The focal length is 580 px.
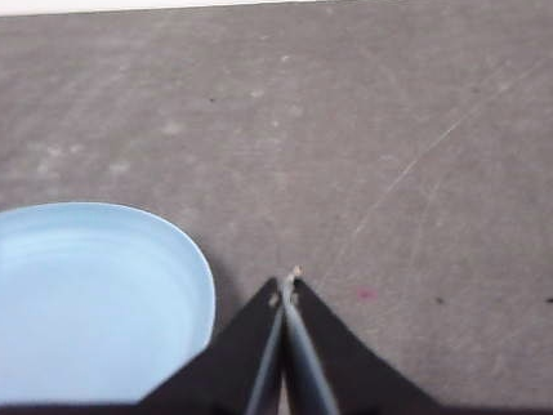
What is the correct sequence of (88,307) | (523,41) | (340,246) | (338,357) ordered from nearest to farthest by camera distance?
(338,357), (88,307), (340,246), (523,41)

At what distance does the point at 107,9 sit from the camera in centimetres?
77.9

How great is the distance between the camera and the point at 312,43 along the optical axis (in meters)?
0.608

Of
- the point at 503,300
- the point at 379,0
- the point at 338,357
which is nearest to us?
the point at 338,357

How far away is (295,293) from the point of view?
121 millimetres

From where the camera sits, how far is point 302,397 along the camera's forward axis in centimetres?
10.2

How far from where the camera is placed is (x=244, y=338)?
0.099 m

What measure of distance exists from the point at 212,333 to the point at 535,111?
0.307m

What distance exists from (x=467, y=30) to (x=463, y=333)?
1.369ft

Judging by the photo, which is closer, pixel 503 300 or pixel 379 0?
pixel 503 300

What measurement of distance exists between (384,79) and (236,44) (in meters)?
0.188

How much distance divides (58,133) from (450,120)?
31.8 cm

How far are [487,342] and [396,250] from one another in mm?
74

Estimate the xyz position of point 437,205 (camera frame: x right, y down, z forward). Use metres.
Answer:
(0.100, -0.001, 0.358)

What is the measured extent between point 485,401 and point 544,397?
24mm

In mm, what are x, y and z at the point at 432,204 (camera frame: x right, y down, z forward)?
(97, -2, 359)

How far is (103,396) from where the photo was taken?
0.266m

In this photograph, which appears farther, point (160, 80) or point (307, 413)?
point (160, 80)

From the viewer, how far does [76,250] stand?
34.5 cm

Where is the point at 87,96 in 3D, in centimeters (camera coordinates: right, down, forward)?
(-17.7, -10.4, 54.3)

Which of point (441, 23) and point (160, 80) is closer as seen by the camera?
point (160, 80)

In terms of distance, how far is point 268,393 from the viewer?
104 mm

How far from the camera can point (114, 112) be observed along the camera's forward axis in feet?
1.667
